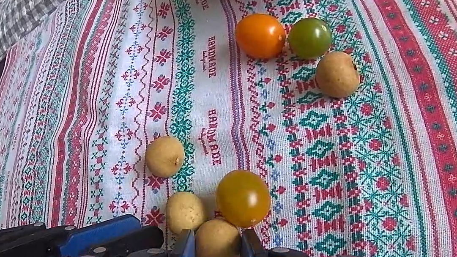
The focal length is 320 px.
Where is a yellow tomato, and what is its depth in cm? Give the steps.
Pixel: (243, 199)
Endpoints: (218, 183), (268, 213)
Span in the image = √((268 − 218)² + (213 − 183)²) = 58 px
Real span ≈ 3.1 cm
Depth = focal length × real span / span in the image = 320 × 3.1 / 58 = 17.1 cm
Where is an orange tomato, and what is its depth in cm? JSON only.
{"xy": [260, 35], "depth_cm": 18.8}
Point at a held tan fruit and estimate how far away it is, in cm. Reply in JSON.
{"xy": [217, 243], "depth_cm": 13.6}
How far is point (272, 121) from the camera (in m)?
0.18
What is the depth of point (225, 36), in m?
0.23
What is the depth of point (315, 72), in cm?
18.0
